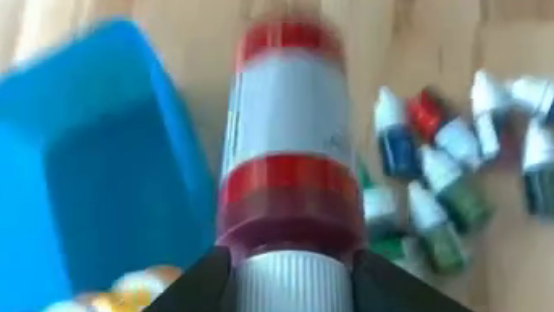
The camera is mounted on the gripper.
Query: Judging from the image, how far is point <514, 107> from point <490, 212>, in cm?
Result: I'd say 5.8 cm.
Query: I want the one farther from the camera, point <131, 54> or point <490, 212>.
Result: That would be point <131, 54>.
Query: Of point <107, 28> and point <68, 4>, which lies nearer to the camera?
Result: That would be point <107, 28>.
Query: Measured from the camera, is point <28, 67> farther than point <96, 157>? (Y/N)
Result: N.
